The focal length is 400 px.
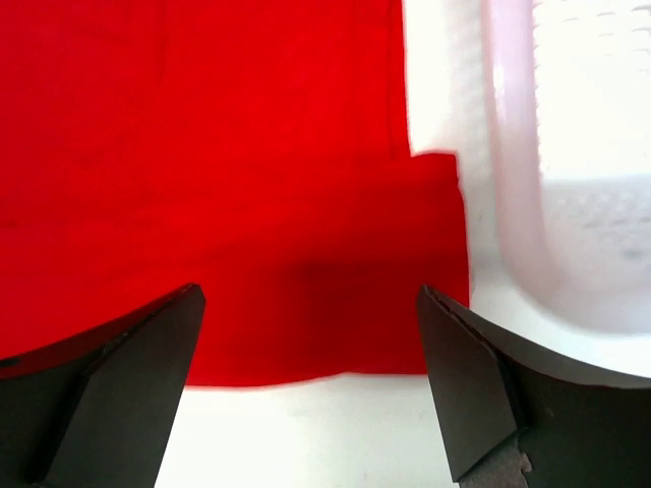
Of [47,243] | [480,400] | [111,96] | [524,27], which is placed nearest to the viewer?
[480,400]

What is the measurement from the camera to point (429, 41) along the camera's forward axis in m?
0.204

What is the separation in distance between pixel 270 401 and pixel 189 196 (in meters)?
0.138

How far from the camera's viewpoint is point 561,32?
196 mm

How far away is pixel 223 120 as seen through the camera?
0.222 m

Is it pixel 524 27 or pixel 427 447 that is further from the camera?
pixel 427 447

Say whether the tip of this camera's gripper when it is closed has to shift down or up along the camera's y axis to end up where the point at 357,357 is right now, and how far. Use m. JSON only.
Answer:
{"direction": "down", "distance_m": 0.049}

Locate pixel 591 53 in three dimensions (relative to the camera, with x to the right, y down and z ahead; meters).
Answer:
(0.133, -0.098, 0.197)

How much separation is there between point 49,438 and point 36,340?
0.243m

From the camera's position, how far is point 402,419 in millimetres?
251

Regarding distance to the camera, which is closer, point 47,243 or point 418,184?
point 418,184

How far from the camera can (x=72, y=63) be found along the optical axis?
0.222 m

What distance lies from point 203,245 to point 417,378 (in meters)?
0.153

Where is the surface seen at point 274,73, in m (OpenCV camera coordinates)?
(-0.028, -0.095, 0.214)

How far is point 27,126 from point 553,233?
12.13 inches

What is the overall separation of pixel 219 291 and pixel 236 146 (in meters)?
0.087

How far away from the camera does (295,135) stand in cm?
22.0

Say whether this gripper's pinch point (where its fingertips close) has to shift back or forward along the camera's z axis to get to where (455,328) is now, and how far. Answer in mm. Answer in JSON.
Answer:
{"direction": "back", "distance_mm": 42}

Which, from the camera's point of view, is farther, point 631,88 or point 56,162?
point 56,162

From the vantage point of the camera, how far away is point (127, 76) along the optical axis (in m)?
0.221

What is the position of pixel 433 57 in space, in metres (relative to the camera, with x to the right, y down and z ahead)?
(0.056, -0.100, 0.206)

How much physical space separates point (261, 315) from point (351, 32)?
0.167 metres

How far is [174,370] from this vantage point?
12.2cm

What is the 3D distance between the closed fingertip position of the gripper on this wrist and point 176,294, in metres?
0.047

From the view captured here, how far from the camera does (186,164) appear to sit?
0.229 metres

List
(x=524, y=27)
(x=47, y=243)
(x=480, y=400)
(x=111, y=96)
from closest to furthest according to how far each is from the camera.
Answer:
1. (x=480, y=400)
2. (x=524, y=27)
3. (x=111, y=96)
4. (x=47, y=243)

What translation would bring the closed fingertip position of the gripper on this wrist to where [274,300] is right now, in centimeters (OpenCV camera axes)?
(-2.5, 1.4, 9.2)
